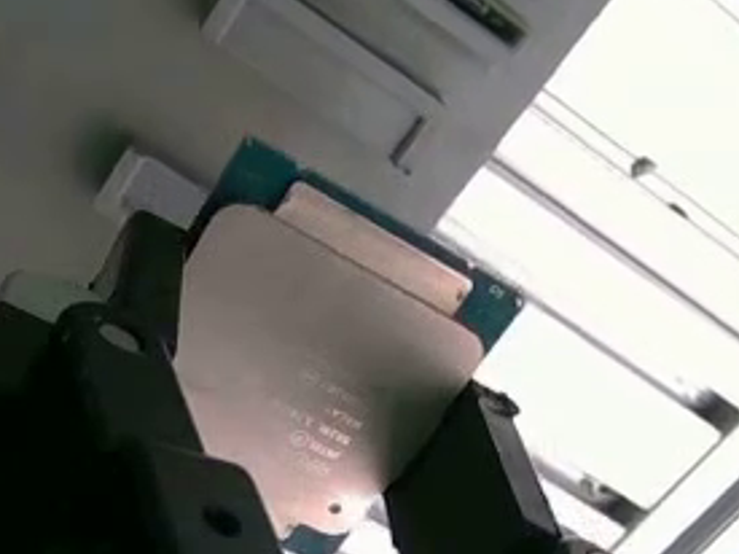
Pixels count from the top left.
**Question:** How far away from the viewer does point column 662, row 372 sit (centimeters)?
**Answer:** About 30.5 centimeters

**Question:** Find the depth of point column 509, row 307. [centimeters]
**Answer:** About 14.7 centimeters

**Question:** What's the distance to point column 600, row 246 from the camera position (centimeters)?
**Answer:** About 28.8 centimeters

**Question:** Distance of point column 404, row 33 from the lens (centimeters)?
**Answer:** About 25.4 centimeters

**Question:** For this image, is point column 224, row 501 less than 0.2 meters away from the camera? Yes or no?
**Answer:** Yes

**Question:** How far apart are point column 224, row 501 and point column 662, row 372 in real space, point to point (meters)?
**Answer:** About 0.238 meters

